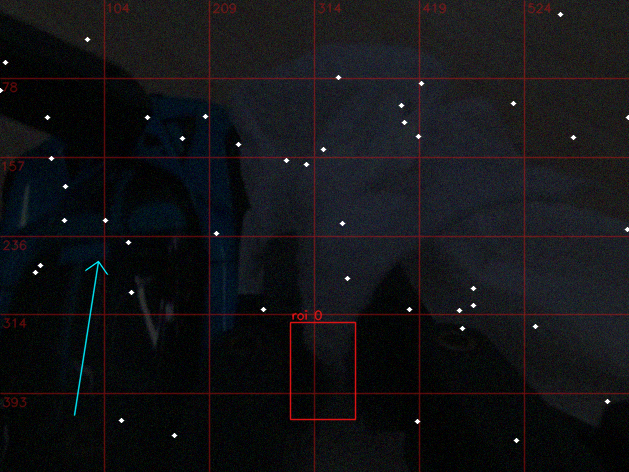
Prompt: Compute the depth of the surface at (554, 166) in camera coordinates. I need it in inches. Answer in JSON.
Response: {"answer_in": 5.1}

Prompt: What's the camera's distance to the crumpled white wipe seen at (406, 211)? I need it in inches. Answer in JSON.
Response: {"answer_in": 3.1}

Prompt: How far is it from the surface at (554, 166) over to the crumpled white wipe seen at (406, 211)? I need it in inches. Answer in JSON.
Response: {"answer_in": 2.8}

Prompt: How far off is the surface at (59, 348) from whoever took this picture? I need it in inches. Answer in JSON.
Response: {"answer_in": 3.3}

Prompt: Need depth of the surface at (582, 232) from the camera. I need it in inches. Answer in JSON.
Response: {"answer_in": 3.9}

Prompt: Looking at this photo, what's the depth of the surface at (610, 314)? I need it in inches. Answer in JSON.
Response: {"answer_in": 3.6}

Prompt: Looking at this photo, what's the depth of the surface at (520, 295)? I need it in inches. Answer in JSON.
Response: {"answer_in": 3.7}

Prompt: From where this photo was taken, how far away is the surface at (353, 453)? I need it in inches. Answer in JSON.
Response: {"answer_in": 3.3}

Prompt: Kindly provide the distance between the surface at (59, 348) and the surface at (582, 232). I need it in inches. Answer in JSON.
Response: {"answer_in": 4.2}

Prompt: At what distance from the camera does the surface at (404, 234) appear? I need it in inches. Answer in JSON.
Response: {"answer_in": 3.0}

